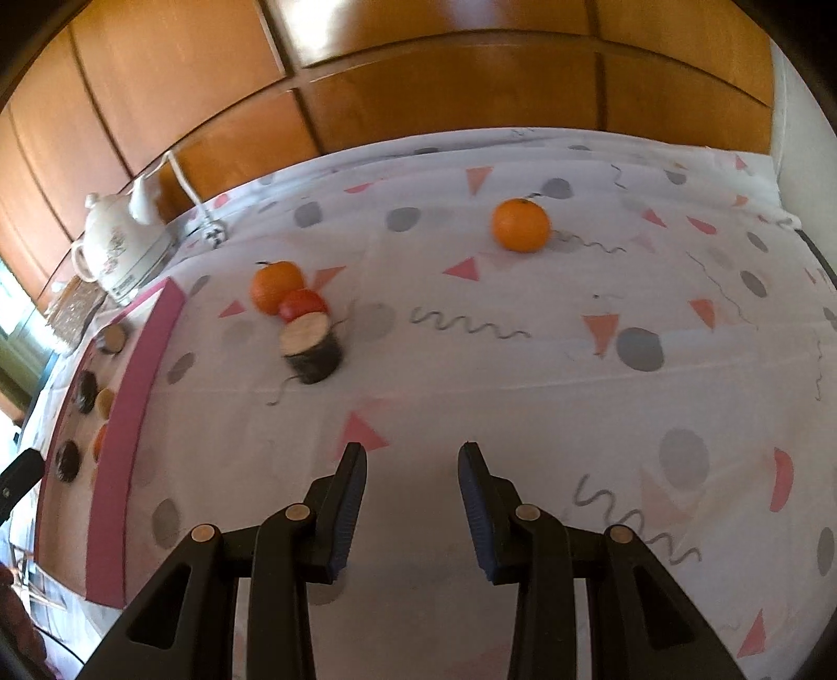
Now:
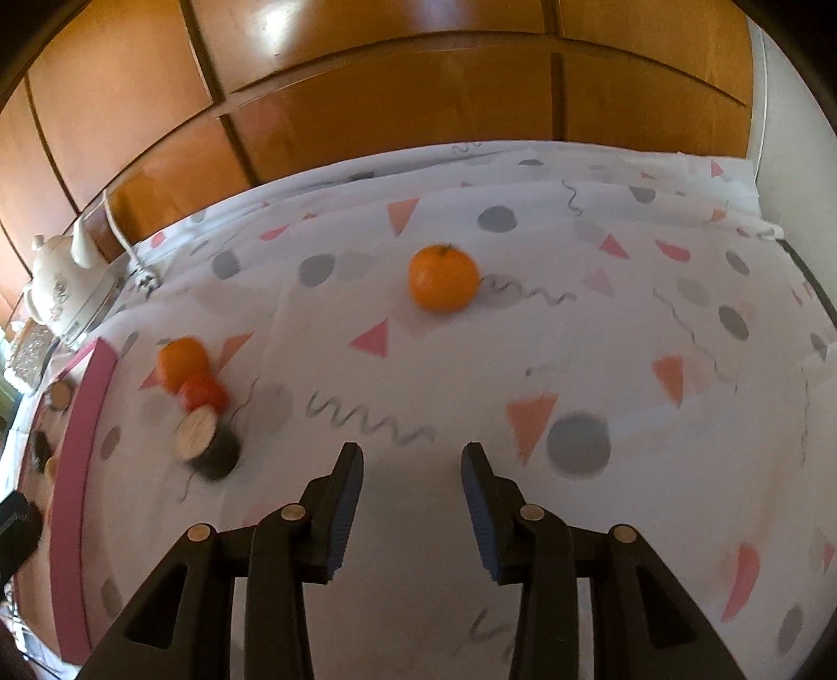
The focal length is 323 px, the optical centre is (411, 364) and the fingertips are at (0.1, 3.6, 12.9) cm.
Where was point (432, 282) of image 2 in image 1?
[516, 225]
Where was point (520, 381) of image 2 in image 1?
[590, 302]
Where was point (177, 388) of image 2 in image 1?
[275, 303]
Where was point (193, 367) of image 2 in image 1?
[294, 285]
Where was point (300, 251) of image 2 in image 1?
[385, 204]
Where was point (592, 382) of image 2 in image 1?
[644, 308]
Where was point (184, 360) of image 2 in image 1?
[285, 278]
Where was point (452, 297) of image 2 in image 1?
[531, 239]
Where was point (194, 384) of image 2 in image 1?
[296, 297]
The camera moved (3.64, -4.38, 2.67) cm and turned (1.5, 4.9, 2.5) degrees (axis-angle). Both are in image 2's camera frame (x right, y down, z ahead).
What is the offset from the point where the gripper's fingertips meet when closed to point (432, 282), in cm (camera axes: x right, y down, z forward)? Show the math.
Same point in image 1: (516, 225)
Lens distortion: too large to triangulate
Depth ≈ 16.7 cm
Right of the camera = (x - centre x) · depth / focal length = (432 - 411) · 16.7 / 323 = 1.1 cm
Down from the camera = (y - centre y) · depth / focal length = (282 - 364) · 16.7 / 323 = -4.2 cm
Offset = (right, down, depth) - fingertips = (1.1, -4.2, 16.7) - (0.1, 3.6, 12.9) = (1.0, -7.8, 3.8) cm
Between the fingers? no
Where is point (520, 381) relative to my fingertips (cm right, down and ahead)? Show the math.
Same point in image 1: (590, 302)
Lens distortion: too large to triangulate
Depth ≈ 14.7 cm
Right of the camera ≈ 5.2 cm
Down from the camera ≈ 0.8 cm
Offset = (right, down, depth) - fingertips = (5.2, 0.8, 14.7) - (0.1, 3.6, 12.9) = (5.1, -2.8, 1.8) cm
Between the fingers? no
